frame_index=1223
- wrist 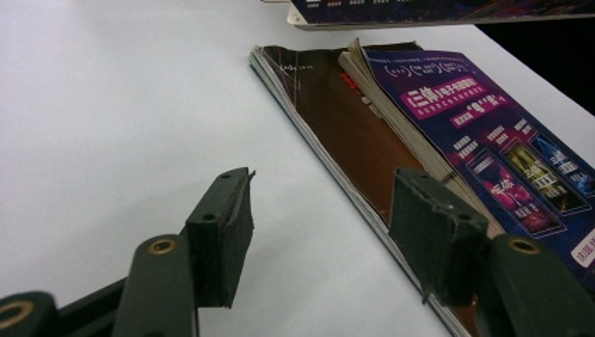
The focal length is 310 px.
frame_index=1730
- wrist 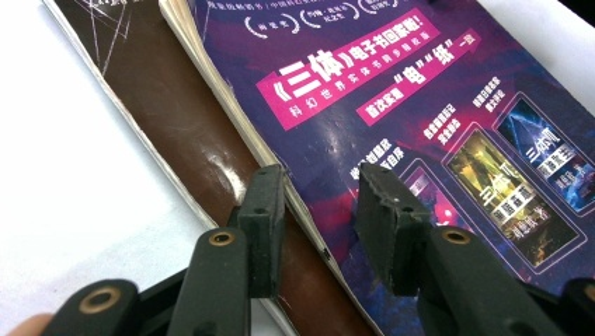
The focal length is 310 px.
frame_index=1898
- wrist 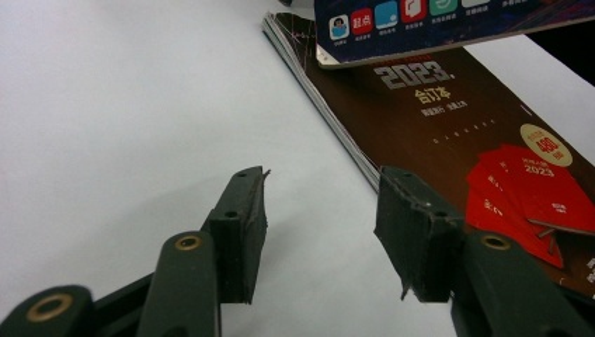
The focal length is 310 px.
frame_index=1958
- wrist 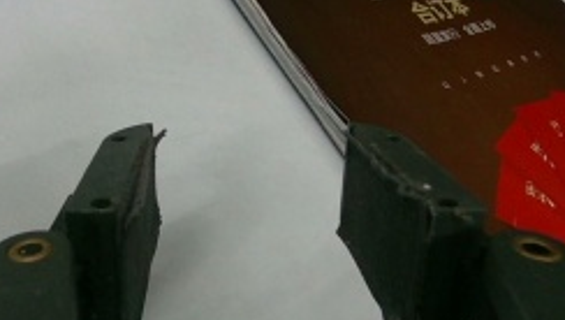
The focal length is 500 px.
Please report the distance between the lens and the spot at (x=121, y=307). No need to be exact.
about 7 cm
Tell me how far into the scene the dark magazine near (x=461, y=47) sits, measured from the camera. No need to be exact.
about 23 cm
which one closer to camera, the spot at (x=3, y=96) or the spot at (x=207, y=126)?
the spot at (x=3, y=96)
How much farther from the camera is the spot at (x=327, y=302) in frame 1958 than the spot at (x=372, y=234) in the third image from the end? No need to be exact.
6 cm
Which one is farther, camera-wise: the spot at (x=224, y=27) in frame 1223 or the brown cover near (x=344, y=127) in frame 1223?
the spot at (x=224, y=27) in frame 1223
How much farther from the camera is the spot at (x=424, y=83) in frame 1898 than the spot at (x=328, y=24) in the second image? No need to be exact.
8 cm
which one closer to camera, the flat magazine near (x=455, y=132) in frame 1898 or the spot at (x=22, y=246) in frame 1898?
the spot at (x=22, y=246) in frame 1898
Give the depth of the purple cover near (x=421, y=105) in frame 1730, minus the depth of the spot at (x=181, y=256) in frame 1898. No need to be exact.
8 cm
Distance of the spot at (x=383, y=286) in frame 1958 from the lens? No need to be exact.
about 9 cm
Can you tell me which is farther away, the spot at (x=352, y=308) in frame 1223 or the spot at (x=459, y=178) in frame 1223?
the spot at (x=459, y=178) in frame 1223
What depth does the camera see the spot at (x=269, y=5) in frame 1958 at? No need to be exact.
about 18 cm
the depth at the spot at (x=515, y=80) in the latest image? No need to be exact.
about 24 cm
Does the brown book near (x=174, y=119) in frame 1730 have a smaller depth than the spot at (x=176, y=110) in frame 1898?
yes
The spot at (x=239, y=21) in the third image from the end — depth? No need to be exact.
about 13 cm
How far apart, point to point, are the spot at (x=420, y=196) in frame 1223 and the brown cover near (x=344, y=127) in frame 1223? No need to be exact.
about 12 cm
